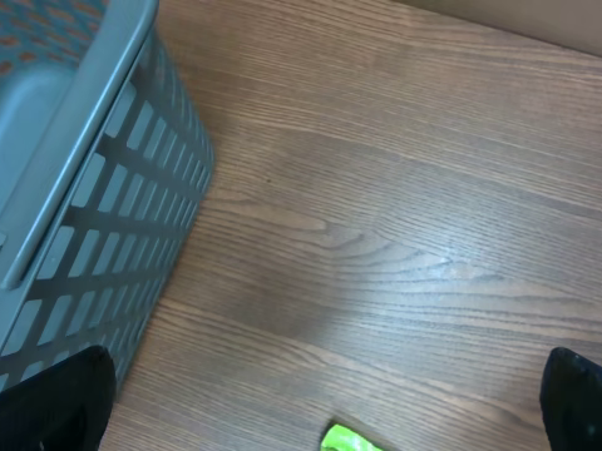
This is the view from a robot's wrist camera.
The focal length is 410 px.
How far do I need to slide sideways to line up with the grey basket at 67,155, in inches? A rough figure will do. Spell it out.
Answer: left four inches
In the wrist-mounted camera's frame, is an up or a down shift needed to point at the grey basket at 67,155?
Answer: up
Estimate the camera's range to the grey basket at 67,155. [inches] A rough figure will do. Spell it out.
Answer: six inches
